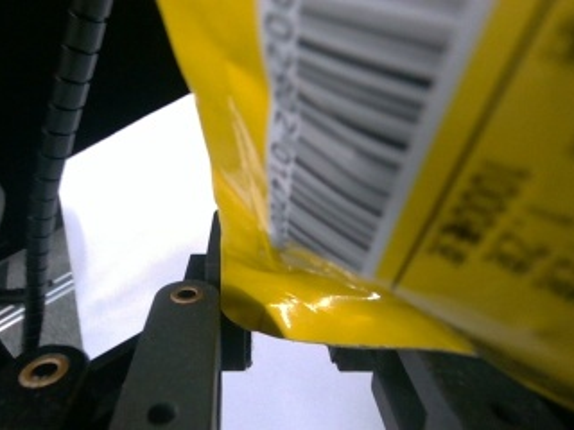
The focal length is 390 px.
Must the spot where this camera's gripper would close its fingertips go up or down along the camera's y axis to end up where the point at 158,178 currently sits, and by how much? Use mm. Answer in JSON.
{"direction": "up", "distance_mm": 36}

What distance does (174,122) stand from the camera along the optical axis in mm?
352

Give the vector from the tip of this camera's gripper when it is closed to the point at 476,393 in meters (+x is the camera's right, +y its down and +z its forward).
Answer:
(0.029, 0.019, -0.056)

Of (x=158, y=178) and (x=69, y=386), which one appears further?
(x=158, y=178)

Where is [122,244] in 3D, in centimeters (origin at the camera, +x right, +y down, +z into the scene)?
(-11.6, 2.1, 26.4)

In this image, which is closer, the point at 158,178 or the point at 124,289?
the point at 124,289

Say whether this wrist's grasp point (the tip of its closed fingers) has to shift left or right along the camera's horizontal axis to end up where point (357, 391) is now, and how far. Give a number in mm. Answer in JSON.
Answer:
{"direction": "right", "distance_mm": 33}

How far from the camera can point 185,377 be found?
5.6 cm

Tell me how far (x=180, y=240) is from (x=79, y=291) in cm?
7.4

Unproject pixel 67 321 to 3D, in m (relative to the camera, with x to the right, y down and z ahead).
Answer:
(-0.628, 0.306, 1.055)

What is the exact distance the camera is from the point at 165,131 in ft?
1.134

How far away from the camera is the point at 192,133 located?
33.3 cm

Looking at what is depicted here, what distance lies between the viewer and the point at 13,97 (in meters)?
0.634

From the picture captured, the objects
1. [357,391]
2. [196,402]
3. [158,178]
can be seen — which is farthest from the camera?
[158,178]

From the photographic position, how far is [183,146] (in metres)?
0.325

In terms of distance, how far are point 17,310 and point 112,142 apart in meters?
1.038

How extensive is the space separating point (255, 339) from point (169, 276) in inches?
2.86

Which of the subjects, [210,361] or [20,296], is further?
[20,296]

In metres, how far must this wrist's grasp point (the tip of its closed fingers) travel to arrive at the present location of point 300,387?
0.097

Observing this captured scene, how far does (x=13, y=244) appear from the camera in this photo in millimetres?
1078

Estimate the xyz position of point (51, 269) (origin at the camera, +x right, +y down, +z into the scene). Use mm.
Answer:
(-761, 177, 1186)

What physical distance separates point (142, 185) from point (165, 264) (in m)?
0.090

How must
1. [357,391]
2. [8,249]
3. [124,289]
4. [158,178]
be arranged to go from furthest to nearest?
[8,249] > [158,178] > [124,289] > [357,391]

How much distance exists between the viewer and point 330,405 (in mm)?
170

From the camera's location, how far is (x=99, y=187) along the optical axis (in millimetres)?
317

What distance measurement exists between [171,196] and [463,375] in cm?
25.5

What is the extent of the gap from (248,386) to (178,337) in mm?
133
